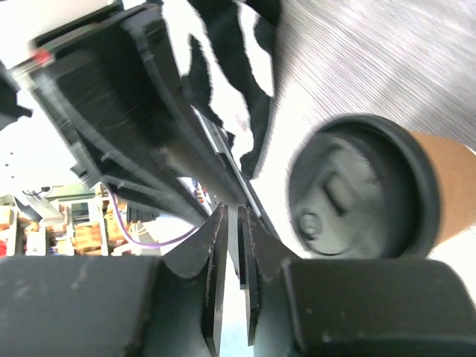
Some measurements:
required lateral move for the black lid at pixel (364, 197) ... Right
